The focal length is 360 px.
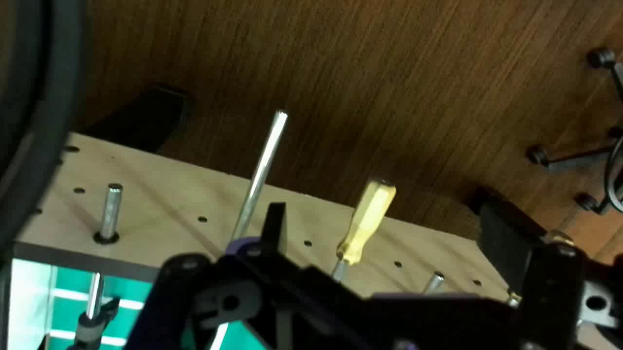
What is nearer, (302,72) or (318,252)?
(318,252)

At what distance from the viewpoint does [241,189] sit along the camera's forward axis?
65.4 cm

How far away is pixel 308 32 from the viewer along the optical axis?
44.56 inches

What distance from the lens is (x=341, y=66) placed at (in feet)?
3.904

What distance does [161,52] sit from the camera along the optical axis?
1.107 meters

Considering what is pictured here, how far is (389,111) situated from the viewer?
1.284 metres

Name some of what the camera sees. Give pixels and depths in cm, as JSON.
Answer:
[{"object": "bare metal rod", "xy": [263, 166], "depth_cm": 41.1}]

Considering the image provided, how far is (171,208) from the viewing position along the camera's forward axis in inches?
20.80

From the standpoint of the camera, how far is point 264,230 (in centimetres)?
13.0

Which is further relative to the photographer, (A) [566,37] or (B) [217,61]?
(A) [566,37]

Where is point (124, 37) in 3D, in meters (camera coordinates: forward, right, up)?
(1.078, -0.573, 0.420)

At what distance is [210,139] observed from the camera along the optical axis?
1.242 m

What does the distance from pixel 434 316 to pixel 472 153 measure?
145.7 centimetres

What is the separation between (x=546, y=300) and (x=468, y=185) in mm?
1510

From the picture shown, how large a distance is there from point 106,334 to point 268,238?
0.612 meters

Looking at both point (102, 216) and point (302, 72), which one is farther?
point (302, 72)

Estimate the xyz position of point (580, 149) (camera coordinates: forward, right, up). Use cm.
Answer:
(147.5, 109.6, 10.8)

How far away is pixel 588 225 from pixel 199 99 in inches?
70.91
